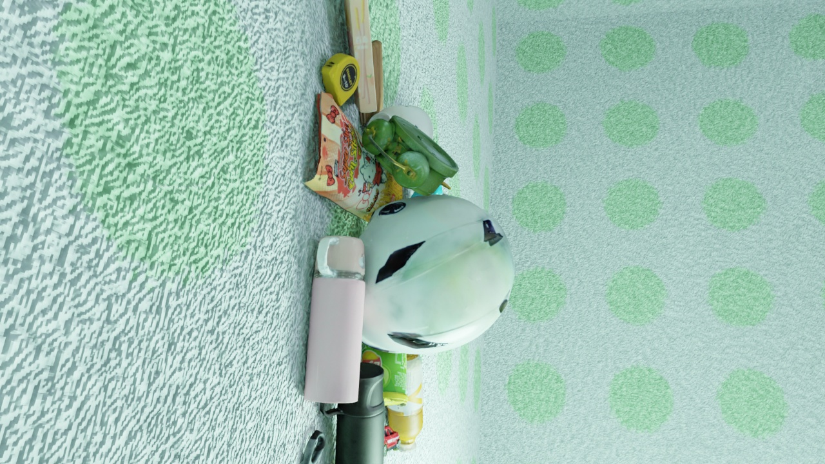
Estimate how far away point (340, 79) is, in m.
0.75
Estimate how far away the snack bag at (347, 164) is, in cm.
80.6
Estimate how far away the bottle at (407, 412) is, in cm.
107.8
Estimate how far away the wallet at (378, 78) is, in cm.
93.2
